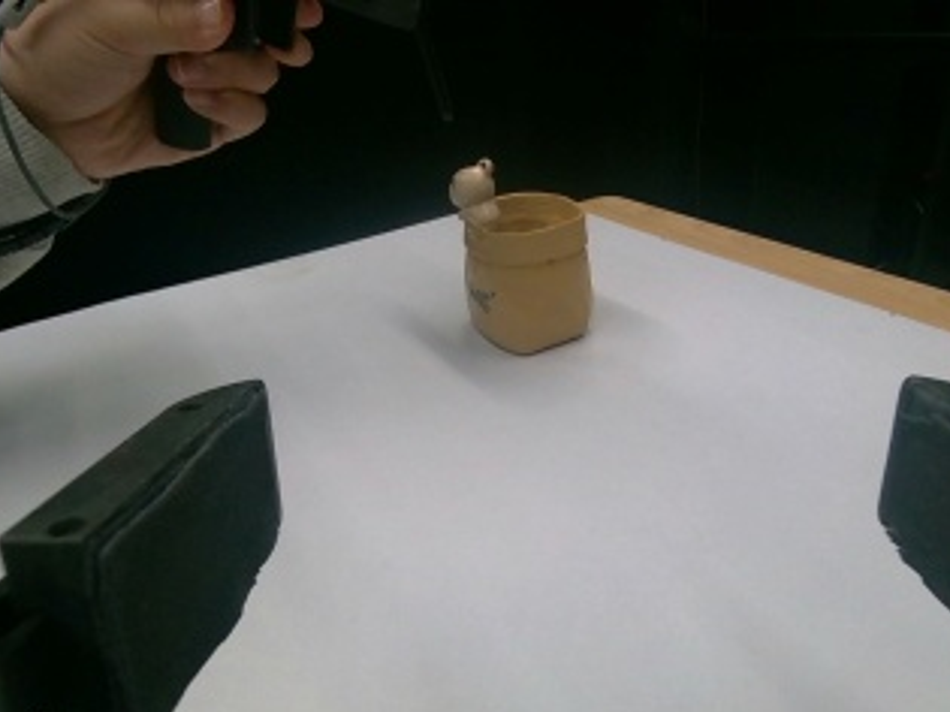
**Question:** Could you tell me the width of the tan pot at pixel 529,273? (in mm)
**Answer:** Around 70 millimeters, I'd say.

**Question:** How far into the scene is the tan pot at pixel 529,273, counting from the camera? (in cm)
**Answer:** The depth is 36.8 centimeters.

